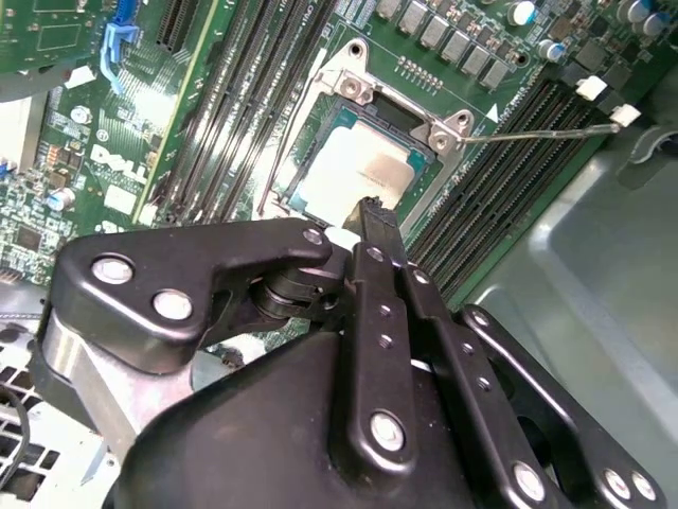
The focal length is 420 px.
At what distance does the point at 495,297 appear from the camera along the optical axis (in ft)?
0.716

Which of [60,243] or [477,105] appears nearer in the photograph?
[477,105]

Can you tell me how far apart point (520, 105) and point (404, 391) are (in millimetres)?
158

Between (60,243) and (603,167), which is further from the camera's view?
(60,243)

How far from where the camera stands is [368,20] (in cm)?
16.7

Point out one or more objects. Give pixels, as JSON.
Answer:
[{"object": "thin wire lever", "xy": [539, 134]}]

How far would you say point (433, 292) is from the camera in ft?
0.404

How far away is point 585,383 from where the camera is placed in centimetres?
15.2

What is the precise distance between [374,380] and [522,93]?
16.1 centimetres

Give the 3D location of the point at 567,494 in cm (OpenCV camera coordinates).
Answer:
(4.7, 5.0, 8.5)

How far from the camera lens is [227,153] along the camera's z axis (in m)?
0.191

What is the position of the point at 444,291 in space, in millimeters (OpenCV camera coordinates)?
(59, 22, 231)

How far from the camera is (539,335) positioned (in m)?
0.180

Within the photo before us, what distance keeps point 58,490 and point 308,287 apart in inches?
8.27

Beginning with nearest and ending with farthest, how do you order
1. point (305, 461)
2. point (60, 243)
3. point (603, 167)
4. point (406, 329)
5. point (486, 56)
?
point (305, 461) → point (406, 329) → point (486, 56) → point (603, 167) → point (60, 243)

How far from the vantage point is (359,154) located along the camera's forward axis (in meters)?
0.186

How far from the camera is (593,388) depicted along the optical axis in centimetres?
14.8

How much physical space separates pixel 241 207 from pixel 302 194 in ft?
0.109
